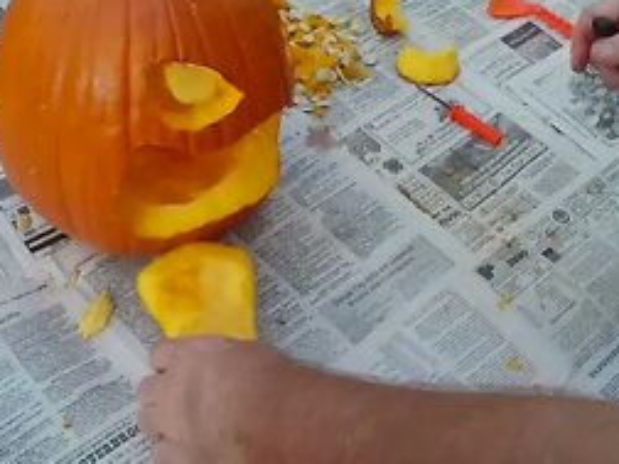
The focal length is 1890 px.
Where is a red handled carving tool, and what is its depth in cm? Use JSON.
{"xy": [467, 119], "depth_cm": 185.0}
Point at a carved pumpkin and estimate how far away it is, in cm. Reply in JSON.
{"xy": [141, 87], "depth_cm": 157.8}
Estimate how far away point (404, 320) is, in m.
1.67
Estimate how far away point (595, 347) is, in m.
1.65
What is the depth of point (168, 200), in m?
1.66
